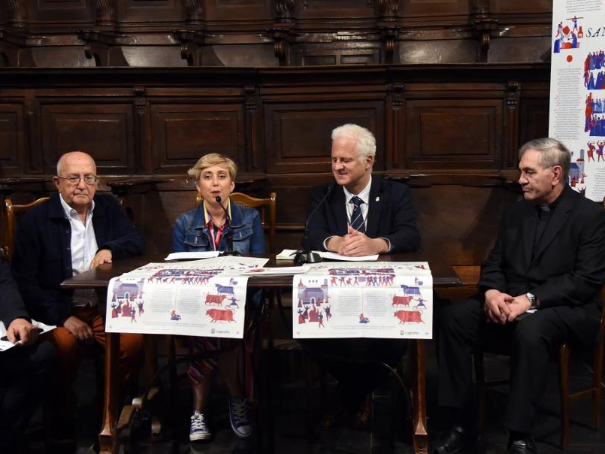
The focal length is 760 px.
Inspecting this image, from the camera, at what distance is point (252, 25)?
5717 mm

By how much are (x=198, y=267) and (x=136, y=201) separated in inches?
78.7

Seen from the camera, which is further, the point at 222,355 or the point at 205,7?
the point at 205,7

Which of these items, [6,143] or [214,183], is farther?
[6,143]

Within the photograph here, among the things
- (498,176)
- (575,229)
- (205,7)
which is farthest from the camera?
(205,7)

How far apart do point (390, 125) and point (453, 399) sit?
2314 millimetres

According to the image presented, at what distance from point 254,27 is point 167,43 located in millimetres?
661

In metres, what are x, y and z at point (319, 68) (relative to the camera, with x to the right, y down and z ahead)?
(0.11, -1.03, 4.92)

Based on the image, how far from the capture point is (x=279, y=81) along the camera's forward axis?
5.02m

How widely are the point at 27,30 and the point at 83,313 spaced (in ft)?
10.3

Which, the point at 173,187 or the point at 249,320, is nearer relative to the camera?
the point at 249,320

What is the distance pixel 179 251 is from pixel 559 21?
261 cm

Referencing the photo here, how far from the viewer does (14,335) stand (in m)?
2.95

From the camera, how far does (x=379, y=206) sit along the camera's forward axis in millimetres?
3534

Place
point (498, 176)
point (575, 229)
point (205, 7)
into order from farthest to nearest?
point (205, 7), point (498, 176), point (575, 229)

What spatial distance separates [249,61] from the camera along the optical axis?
18.8 feet

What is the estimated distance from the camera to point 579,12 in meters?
4.29

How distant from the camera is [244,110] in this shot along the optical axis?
5093 mm

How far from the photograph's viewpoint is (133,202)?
474 centimetres

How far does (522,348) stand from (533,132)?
2327mm

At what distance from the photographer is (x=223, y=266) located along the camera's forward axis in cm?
289

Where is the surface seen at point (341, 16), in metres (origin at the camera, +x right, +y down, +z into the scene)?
(0.29, -1.57, 5.66)

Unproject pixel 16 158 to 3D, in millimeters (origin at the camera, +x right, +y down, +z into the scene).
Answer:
(-1927, -465, 5201)
